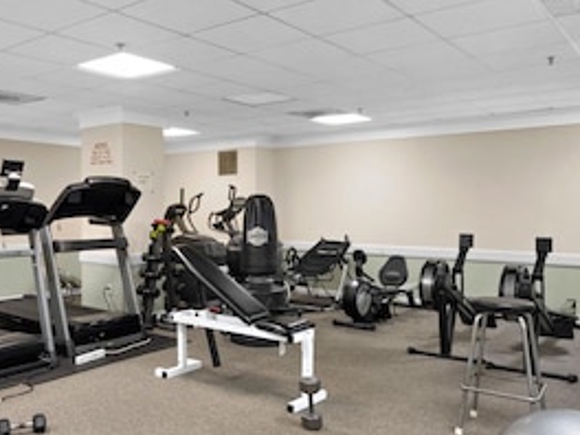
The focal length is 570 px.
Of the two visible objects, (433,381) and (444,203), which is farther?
(444,203)

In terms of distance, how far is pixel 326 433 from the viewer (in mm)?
3551

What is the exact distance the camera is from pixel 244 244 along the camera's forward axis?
18.8 feet

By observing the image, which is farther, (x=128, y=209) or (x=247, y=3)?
(x=128, y=209)

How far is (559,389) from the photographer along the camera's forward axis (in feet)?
15.6

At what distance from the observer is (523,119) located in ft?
25.2

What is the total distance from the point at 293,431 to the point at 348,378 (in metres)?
1.26

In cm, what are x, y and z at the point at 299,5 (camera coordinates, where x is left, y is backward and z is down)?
(-3, -348, -128)

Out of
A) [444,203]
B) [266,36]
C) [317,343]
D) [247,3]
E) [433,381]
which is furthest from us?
[444,203]

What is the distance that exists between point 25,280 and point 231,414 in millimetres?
5517

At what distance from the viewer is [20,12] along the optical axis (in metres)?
3.27

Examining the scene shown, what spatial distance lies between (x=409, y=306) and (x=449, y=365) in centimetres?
275

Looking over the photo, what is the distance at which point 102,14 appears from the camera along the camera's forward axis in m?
3.40

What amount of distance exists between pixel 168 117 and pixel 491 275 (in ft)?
15.2

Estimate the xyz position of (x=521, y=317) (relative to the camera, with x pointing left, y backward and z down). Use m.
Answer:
(-1.37, -3.82, 0.61)

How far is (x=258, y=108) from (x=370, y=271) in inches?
126

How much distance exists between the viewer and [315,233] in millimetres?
9324

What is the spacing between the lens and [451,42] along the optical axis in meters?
4.43

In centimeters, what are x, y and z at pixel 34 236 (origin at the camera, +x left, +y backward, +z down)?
(224, -469, 16)

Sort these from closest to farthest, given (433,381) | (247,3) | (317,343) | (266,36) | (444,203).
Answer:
(247,3)
(266,36)
(433,381)
(317,343)
(444,203)

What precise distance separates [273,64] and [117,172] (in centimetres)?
272

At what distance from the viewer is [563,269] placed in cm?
750

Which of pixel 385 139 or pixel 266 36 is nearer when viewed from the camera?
pixel 266 36
